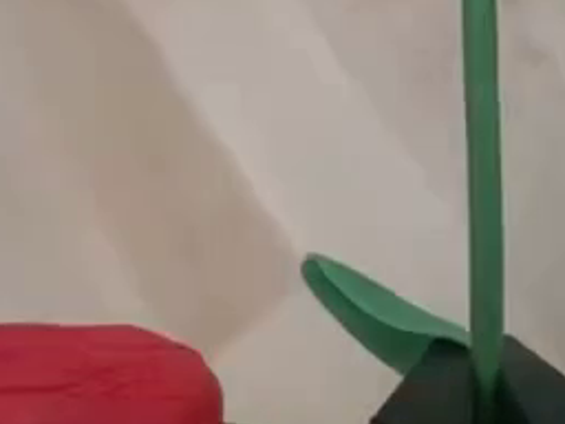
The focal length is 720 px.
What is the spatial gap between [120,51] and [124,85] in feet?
0.040

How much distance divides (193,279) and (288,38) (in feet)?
0.272

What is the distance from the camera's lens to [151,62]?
0.829 ft

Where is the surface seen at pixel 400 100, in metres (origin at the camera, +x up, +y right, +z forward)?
(0.034, 0.037, 0.216)

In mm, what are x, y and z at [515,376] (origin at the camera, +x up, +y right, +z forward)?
(-20, 28, 82)

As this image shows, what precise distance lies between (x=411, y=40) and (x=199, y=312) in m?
0.108

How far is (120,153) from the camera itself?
0.825 ft

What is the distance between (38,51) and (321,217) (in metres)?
0.123

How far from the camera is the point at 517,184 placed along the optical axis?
7.80 inches

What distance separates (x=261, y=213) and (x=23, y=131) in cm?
9.6

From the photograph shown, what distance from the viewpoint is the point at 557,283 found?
0.189 metres

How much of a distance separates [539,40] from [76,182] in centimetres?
15.9

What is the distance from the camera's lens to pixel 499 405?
81 millimetres

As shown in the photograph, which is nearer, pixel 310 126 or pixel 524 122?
pixel 524 122

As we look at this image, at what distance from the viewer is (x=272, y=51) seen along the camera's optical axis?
0.773 ft

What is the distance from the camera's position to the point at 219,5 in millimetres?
246

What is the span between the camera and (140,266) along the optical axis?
242mm

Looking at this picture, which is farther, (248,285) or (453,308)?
(248,285)

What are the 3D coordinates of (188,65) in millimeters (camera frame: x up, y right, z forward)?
(49, -29, 247)

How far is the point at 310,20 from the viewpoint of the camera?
0.762 ft
